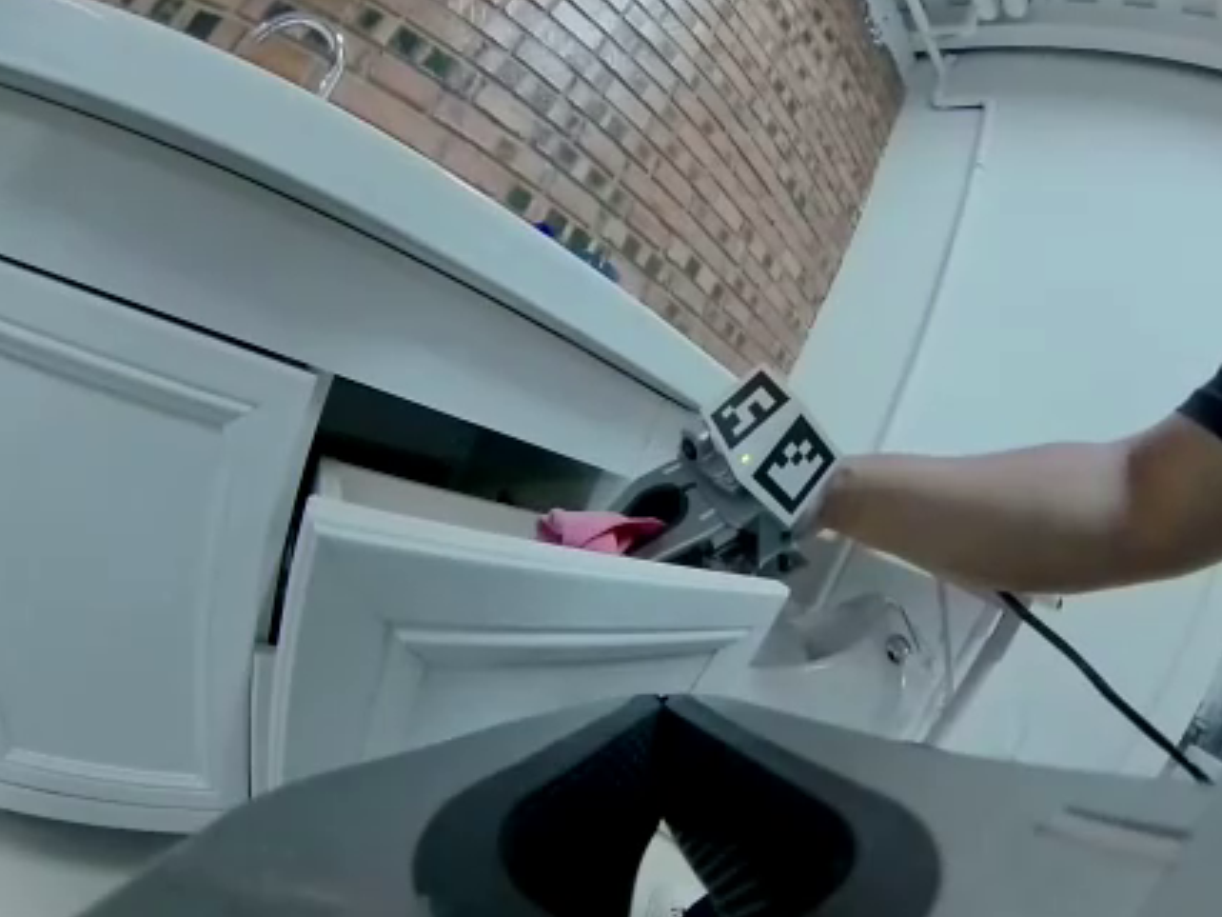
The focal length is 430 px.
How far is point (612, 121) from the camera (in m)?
0.714
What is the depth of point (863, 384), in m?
1.187
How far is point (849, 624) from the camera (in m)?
0.760
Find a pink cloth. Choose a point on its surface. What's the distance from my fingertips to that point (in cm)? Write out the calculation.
Where the fingertips would meet: at (671, 670), depth ≈ 11.0 cm
Pink cloth: at (592, 529), depth ≈ 26.6 cm
Ahead = object depth - fingertip depth = 26.6 - 11.0 = 15.6 cm
Right of the fingertips ≈ -3.9 cm
Down from the fingertips ≈ -1.7 cm
Distance = sqrt(ahead^2 + right^2 + down^2) = sqrt(15.6^2 + (-3.9)^2 + (-1.7)^2) = 16.2 cm
